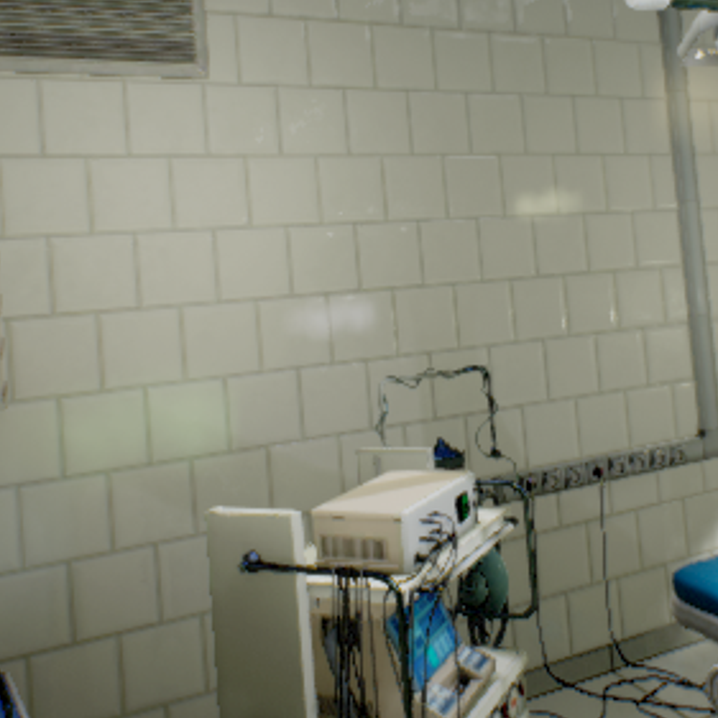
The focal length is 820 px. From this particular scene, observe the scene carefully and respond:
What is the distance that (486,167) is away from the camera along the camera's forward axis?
3.13 metres

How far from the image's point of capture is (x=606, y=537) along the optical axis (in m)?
3.37

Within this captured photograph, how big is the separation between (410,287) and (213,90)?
98 centimetres

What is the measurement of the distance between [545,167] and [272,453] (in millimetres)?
1544

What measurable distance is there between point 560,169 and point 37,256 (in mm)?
1966

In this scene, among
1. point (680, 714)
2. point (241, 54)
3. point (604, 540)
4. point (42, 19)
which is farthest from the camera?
point (604, 540)

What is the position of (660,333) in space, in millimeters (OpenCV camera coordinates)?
(1312, -119, 3425)

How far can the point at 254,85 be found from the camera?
9.26ft

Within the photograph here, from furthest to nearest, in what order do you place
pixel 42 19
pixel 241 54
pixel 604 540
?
1. pixel 604 540
2. pixel 241 54
3. pixel 42 19

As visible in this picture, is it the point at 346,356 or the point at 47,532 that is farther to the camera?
the point at 346,356

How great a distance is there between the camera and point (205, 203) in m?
2.79

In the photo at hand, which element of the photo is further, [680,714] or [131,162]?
[680,714]

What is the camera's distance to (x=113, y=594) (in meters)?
2.77

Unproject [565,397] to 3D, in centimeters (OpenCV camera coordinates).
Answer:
(85, 14, 328)

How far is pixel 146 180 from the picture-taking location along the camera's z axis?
273cm

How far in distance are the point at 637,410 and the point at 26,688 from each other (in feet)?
7.79

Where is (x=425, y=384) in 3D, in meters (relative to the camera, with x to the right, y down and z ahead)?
(0.26, 0.08, 3.08)

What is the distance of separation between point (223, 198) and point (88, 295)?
1.74ft

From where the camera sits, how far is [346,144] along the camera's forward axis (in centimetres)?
294

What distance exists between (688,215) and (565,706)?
2032mm

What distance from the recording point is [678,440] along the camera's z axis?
3.45m

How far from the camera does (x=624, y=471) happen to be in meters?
3.32
